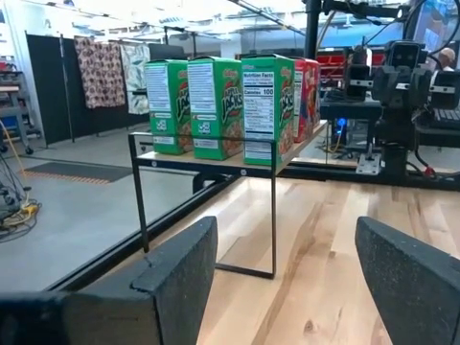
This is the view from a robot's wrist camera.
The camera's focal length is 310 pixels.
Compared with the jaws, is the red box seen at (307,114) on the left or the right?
right
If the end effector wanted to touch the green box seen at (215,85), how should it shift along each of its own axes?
6.3 centimeters to the left / 3.0 centimeters up / 28.0 centimeters forward
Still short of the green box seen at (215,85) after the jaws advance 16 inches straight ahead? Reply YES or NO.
NO
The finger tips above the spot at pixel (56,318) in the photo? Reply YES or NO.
YES
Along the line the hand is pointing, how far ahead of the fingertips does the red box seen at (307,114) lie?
about 39.0 centimeters
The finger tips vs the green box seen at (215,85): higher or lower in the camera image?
lower
